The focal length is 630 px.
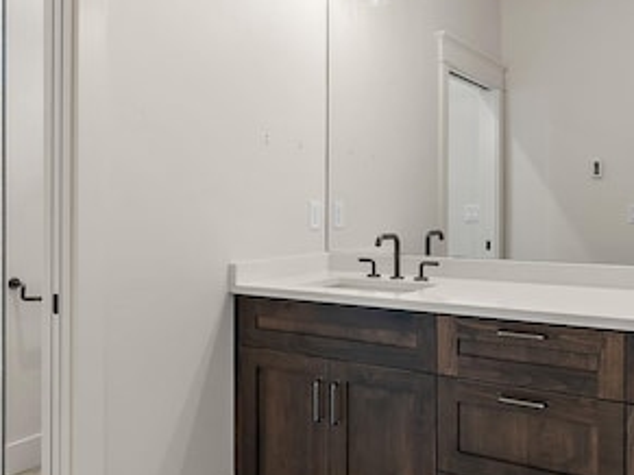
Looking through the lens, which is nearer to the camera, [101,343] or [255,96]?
[101,343]

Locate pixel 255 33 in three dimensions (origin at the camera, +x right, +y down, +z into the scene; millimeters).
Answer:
(-216, -753, 2292)

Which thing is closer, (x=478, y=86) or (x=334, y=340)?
(x=334, y=340)

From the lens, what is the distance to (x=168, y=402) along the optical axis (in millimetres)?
2048

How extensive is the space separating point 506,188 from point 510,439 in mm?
1013

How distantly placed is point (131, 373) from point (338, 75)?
1465 mm

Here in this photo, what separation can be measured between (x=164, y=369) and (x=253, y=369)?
338 millimetres

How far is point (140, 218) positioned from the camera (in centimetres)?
191

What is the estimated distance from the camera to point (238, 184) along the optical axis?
225 centimetres

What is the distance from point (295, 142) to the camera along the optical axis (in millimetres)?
2499

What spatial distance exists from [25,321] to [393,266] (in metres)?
1.67

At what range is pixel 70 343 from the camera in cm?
175

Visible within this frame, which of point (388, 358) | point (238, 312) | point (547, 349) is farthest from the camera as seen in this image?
point (238, 312)

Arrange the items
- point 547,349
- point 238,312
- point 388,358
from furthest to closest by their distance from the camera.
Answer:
point 238,312
point 388,358
point 547,349

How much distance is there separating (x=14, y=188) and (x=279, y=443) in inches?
66.1

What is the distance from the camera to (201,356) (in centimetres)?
216

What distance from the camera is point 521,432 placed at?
5.51 ft

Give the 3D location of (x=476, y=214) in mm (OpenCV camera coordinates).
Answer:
(641, -94, 2441)

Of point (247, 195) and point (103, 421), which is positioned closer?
point (103, 421)

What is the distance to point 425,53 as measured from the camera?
2511mm

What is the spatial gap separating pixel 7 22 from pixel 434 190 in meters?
2.04

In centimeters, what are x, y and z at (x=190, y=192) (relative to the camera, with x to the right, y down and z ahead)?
(-40, -15, 207)

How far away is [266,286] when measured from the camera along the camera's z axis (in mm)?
2164
